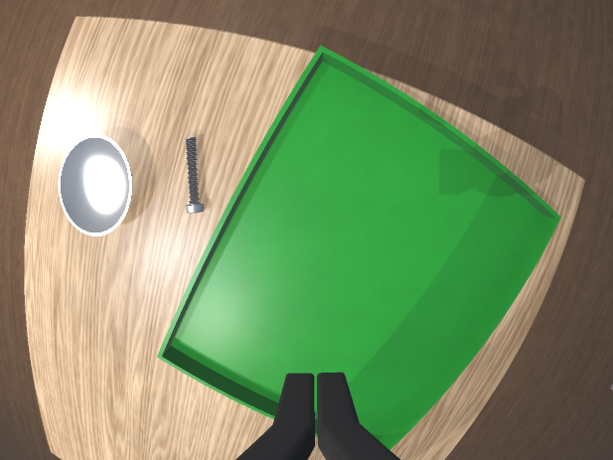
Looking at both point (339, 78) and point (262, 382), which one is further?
point (262, 382)

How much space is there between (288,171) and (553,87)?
3.700 ft

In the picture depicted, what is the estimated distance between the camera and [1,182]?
37.29 inches

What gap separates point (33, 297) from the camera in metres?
0.305

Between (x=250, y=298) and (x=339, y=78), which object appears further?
(x=250, y=298)

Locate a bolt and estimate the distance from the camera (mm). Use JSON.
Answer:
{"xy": [193, 178], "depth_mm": 260}

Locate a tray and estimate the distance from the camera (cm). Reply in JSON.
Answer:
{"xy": [358, 254], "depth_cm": 27.6}

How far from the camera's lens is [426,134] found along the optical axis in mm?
255

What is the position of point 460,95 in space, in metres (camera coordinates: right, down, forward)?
(0.467, -0.407, 0.848)

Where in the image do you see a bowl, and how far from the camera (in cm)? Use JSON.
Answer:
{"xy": [95, 185], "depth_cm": 27.2}

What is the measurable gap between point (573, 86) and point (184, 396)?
140.7 cm

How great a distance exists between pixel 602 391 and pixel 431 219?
185.9cm

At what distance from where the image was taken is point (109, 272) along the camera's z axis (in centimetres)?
29.2

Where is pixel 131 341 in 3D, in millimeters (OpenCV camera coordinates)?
(-192, 122, 306)

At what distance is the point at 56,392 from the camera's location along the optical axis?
0.333m

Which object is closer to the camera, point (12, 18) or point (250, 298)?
point (250, 298)

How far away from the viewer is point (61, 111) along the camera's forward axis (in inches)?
10.36

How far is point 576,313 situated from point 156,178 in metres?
1.466

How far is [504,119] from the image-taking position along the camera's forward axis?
0.853 metres

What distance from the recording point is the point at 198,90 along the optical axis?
25.8 centimetres
